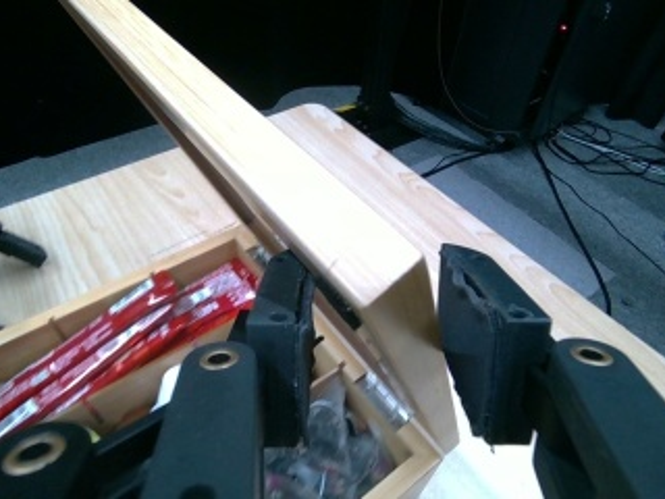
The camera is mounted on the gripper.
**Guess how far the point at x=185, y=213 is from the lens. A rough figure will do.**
48 cm from the camera.

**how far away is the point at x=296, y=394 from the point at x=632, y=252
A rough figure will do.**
About 159 cm.

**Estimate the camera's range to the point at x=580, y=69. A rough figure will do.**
Roughly 155 cm from the viewpoint.

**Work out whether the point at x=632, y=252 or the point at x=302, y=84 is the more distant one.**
Farther: the point at x=302, y=84

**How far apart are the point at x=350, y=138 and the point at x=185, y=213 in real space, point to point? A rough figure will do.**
The distance is about 23 cm.

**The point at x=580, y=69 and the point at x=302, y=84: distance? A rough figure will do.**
About 98 cm apart.

